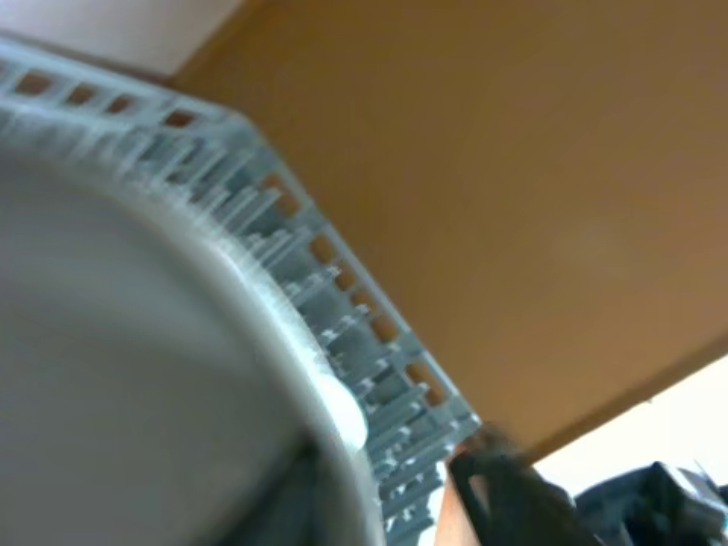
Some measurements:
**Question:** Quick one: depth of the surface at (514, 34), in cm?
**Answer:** 67.9 cm

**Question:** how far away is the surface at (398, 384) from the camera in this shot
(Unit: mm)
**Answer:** 552 mm

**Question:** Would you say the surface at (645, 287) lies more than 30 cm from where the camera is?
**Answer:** Yes

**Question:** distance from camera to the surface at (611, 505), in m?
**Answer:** 0.259 m

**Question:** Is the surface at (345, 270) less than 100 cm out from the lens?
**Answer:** Yes

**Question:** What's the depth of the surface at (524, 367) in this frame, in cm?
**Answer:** 73.2 cm

